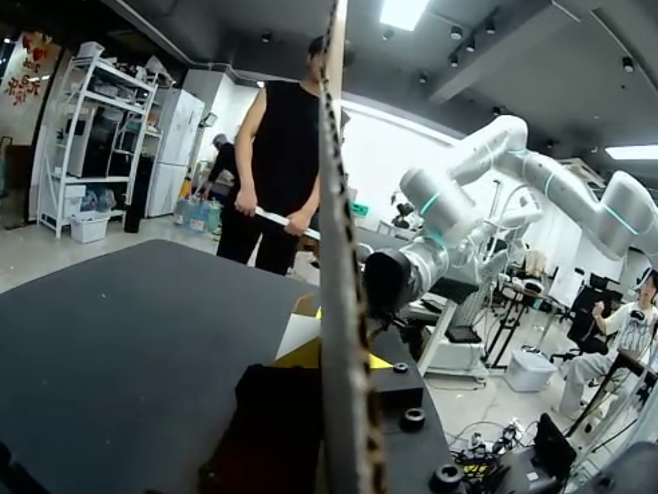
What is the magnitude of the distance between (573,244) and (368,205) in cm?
416.9

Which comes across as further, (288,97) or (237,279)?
(288,97)

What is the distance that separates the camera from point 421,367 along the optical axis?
157.1 cm

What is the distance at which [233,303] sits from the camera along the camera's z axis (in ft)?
1.670

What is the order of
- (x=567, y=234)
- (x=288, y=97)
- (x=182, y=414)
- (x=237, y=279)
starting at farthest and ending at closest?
(x=567, y=234) → (x=288, y=97) → (x=237, y=279) → (x=182, y=414)

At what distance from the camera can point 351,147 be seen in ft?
15.110

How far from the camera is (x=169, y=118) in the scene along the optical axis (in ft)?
10.389

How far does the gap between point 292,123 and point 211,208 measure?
295.6cm

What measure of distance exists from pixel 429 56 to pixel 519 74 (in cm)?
133.1

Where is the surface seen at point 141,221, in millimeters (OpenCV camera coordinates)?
(-2593, -330, 3268)

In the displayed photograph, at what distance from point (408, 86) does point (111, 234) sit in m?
4.910

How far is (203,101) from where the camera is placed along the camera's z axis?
3.984 m

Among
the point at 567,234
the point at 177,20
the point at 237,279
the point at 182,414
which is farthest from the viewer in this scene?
the point at 567,234

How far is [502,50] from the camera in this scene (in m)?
1.943

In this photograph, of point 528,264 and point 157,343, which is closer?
point 157,343

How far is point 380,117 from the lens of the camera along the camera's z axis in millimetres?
4430

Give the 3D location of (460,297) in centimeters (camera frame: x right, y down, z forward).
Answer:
(71.3, 28.0, 140.0)

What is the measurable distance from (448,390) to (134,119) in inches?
171.21

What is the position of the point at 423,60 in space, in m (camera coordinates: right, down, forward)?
(1.411, -2.774, 3.390)

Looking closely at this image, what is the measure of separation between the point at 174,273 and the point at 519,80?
4391 millimetres

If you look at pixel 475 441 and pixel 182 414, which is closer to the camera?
pixel 182 414

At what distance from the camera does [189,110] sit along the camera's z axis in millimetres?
3506

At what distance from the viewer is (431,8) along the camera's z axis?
2135 millimetres
